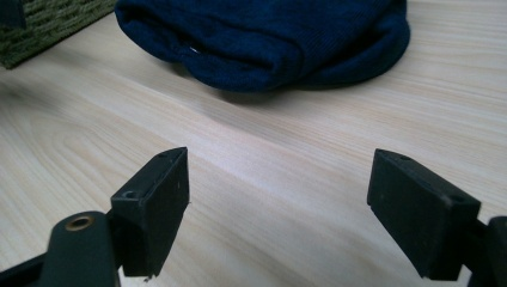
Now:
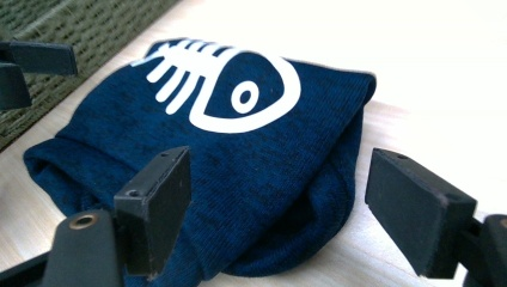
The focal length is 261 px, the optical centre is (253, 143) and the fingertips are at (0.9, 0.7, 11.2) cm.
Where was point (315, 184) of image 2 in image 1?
[381, 21]
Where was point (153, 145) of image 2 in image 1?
[234, 5]
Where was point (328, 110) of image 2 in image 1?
out of view
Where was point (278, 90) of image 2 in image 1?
out of view
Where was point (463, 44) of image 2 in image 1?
out of view
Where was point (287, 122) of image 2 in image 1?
out of view
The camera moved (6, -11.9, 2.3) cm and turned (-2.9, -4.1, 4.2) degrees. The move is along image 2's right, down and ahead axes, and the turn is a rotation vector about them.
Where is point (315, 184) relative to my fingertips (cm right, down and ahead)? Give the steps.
Same point in image 1: (381, 21)
Lens distortion: small
Without the rotation = (381, 21) rotated by (2.9, 4.1, -4.2) degrees = (398, -11)
Disparity in y = -11 − 184 = -195 px
Pixels from centre = -11 − 143 = -154 px
Depth = (focal length × move down − pixels from centre × move ahead) ÷ disparity = (261 × (-11.9) − (-154) × 2.3) ÷ (-195) = (-3105.9 − (-354.2)) ÷ (-195) = -2751.7 ÷ (-195) = 14.1 cm
Right of the camera = (x − centre x) × depth ÷ focal length = (315 − 253) × 14.1 ÷ 261 = 3.3 cm
Down from the camera = (y − centre y) × depth ÷ focal length = (184 − 143) × 14.1 ÷ 261 = 2.2 cm
From the fingertips = (right, down, depth) − fingertips = (3.3, 2.2, 14.1) − (0.9, 0.7, 11.2) = (2.4, 1.5, 2.9) cm
Is that point where the fingertips would close? no
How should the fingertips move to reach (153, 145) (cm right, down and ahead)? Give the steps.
Same point in image 1: (234, 5)
Lens distortion: small
Without the rotation = (234, 5) rotated by (2.9, 4.1, -4.2) degrees = (242, -11)
Disparity in y = -11 − 145 = -156 px
Pixels from centre = -11 − 143 = -154 px
Depth = (focal length × move down − pixels from centre × move ahead) ÷ disparity = (261 × (-11.9) − (-154) × 2.3) ÷ (-156) = (-3105.9 − (-354.2)) ÷ (-156) = -2751.7 ÷ (-156) = 17.6 cm
Right of the camera = (x − centre x) × depth ÷ focal length = (153 − 253) × 17.6 ÷ 261 = -6.7 cm
Down from the camera = (y − centre y) × depth ÷ focal length = (145 − 143) × 17.6 ÷ 261 = 0.1 cm
From the fingertips = (right, down, depth) − fingertips = (-6.7, 0.1, 17.6) − (0.9, 0.7, 11.2) = (-7.6, -0.6, 6.4) cm
Is that point where the fingertips would close? no
